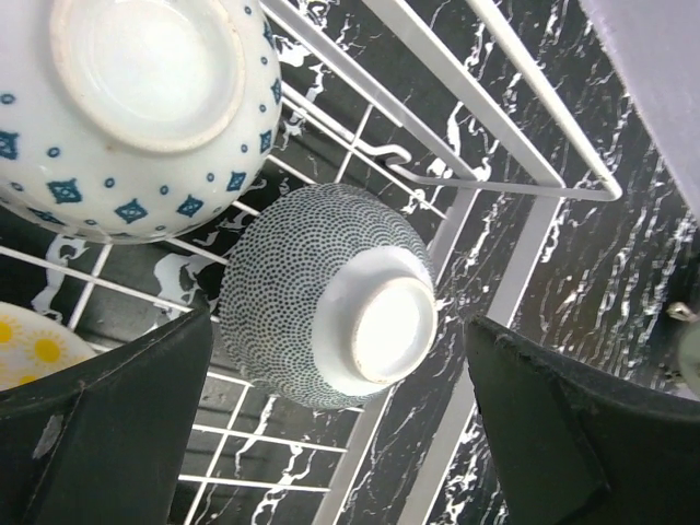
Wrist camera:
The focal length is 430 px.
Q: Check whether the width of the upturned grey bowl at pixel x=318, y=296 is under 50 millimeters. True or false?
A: False.
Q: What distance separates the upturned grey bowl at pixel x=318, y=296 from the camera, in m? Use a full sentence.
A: The upturned grey bowl at pixel x=318, y=296 sits 0.174 meters from the camera.
